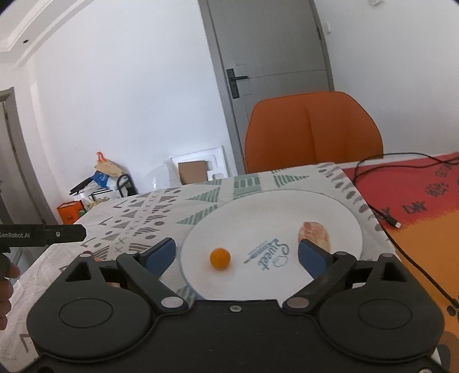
Question: will need to grip the small orange fruit at pixel (219, 257), how wide is it
Use mm. No need to be exact.
Answer: 26 mm

